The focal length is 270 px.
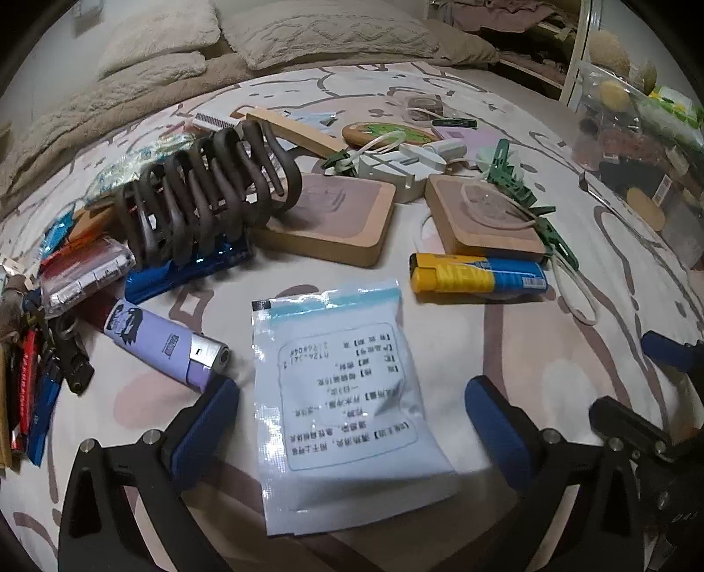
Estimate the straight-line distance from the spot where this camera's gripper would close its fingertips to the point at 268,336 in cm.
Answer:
4.5

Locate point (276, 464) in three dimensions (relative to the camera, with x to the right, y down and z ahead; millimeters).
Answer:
(-24, 54, 76)

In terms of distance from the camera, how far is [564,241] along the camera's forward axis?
0.156 metres

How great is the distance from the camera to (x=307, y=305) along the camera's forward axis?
0.381 feet

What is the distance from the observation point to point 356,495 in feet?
0.226

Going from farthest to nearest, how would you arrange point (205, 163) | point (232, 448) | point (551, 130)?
point (551, 130) → point (205, 163) → point (232, 448)

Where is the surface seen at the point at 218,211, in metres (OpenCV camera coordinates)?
(-0.062, -0.043, 0.113)

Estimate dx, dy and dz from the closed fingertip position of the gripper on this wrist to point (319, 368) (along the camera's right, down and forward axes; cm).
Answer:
(-1.0, -1.1, -3.6)

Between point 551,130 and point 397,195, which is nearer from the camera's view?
point 397,195

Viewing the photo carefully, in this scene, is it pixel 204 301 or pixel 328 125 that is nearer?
pixel 204 301

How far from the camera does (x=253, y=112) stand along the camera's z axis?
0.186 meters

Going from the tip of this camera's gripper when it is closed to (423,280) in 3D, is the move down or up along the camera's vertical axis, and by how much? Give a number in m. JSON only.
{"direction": "up", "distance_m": 0.044}

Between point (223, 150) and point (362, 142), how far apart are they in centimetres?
13.5

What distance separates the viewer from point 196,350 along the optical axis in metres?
0.097

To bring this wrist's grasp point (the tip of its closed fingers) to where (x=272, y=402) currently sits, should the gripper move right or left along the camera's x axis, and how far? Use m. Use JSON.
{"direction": "left", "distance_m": 0.027}

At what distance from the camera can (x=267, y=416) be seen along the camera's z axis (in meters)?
0.086

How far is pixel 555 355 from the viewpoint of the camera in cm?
10.6

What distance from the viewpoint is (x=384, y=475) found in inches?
2.84

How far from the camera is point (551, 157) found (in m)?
0.262

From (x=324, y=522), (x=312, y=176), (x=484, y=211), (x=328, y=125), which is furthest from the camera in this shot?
(x=328, y=125)

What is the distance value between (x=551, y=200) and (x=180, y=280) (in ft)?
0.981

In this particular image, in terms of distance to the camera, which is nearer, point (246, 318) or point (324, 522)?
point (324, 522)

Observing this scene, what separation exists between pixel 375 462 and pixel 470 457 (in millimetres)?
40

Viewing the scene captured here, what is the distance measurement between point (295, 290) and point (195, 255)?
0.061 metres

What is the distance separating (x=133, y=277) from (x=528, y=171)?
1.162ft

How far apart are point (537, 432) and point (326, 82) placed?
56.6 cm

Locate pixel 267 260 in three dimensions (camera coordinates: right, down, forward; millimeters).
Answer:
(-43, -22, 136)
